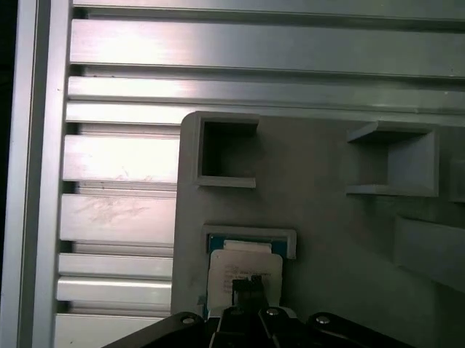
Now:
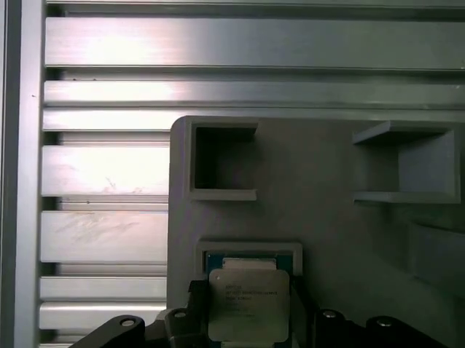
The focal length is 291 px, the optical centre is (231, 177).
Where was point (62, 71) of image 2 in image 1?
[84, 68]
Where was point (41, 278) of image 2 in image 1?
[60, 254]
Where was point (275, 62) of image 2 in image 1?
[278, 65]
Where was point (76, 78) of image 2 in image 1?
[97, 75]
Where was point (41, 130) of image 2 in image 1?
[64, 121]
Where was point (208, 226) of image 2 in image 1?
[211, 212]
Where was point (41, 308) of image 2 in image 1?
[59, 281]
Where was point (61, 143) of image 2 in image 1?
[81, 133]
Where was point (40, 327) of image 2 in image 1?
[57, 298]
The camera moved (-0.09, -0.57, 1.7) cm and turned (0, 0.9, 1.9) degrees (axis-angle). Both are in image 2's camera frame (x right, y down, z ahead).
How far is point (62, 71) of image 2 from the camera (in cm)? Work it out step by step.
In image 1: (84, 68)
Lens distortion: small
With the camera's turn undone = (84, 68) rotated by (0, -0.9, -1.9) degrees = (75, 72)
Shift in x = 75 - 62 = 13 px
Pixels from centre = 75 - 231 = -156 px
Depth = (focal length · move right - pixels from centre · move ahead) / shift = (291 · (-0.09) - (-156) · 1.7) / 13 = (-26.19 - (-265.2)) / 13 = 239.01 / 13 = 18.4 cm
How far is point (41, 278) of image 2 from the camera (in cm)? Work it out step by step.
In image 1: (60, 254)
Lens distortion: small
With the camera's turn undone = (60, 254) rotated by (0, -0.9, -1.9) degrees = (56, 260)
Shift in y = 260 - 278 = -18 px
Pixels from centre = 260 - 177 = 83 px
Depth = (focal length · move down - pixels from centre · move ahead) / shift = (291 · (-0.57) - 83 · 1.7) / (-18) = (-165.87 - 141.1) / (-18) = -306.97 / (-18) = 17.1 cm
